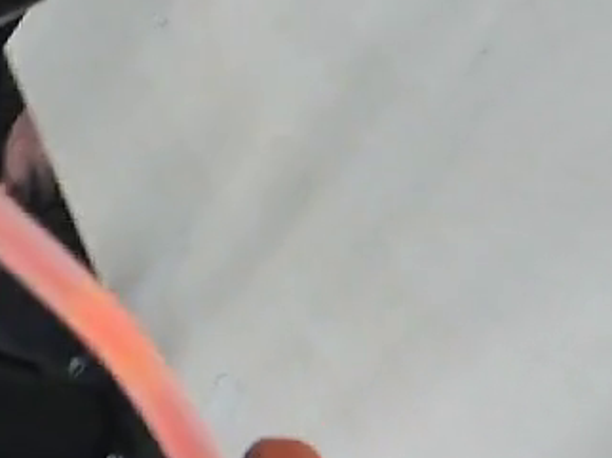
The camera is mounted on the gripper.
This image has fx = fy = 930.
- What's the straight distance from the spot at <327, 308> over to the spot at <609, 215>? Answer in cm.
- 13.7cm
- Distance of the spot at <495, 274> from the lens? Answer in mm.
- 384mm
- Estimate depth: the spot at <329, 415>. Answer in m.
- 0.416m
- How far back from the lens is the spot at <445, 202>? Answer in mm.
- 417mm
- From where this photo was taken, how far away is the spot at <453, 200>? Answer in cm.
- 41.5cm
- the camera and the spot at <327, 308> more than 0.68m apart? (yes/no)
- No
